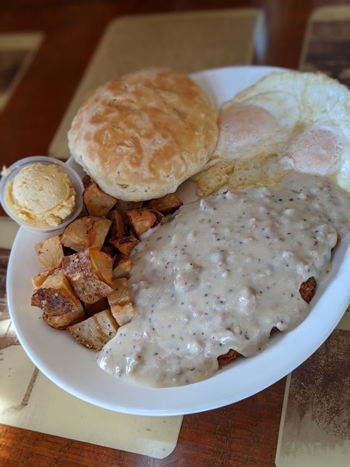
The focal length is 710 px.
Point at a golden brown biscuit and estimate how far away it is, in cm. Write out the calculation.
Pixel: (144, 133)
Opposite edges: (76, 160), (213, 106)
Span in pixels = sqrt((213 - 76)^2 + (160 - 106)^2) = 147 px
True span: about 10.4 cm
Depth = focal length * true span / span in pixels = 710 * 10.4 / 147 = 50.2 cm
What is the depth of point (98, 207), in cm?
48.9
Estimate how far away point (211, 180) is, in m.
0.508
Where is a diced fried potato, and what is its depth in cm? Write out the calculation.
Pixel: (58, 301)
Opposite edges: (46, 278), (70, 323)
Span in pixels = sqrt((70 - 46)^2 + (323 - 278)^2) = 51 px
True span: about 3.2 cm
Depth = focal length * true span / span in pixels = 710 * 3.2 / 51 = 44.5 cm
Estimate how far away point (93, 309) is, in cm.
45.8
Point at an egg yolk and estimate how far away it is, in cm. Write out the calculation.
Pixel: (245, 131)
Opposite edges: (218, 142), (276, 120)
Span in pixels = sqrt((276 - 218)^2 + (142 - 120)^2) = 62 px
True span: about 4.5 cm
Depth = focal length * true span / span in pixels = 710 * 4.5 / 62 = 51.5 cm
